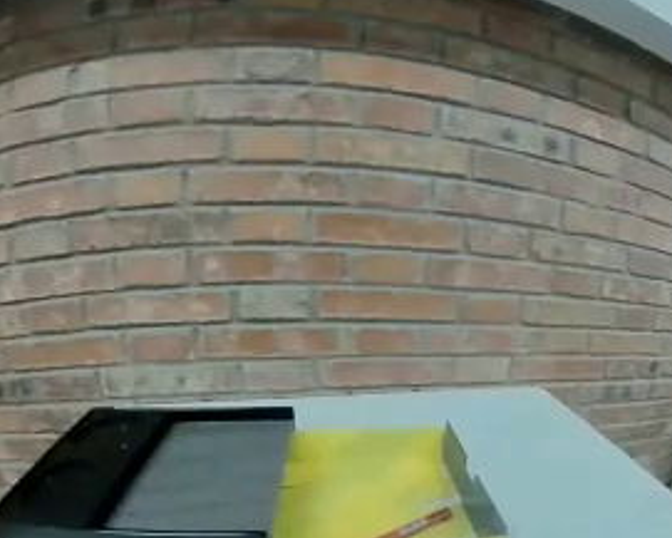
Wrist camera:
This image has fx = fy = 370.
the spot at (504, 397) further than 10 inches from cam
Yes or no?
Yes

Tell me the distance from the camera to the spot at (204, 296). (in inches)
Close to 23 inches.

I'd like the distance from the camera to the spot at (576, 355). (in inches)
About 25 inches.

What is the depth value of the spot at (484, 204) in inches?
Maybe 23 inches.

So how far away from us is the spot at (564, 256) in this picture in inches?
Depth: 24 inches.

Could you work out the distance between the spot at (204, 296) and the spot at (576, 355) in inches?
I get 27 inches.

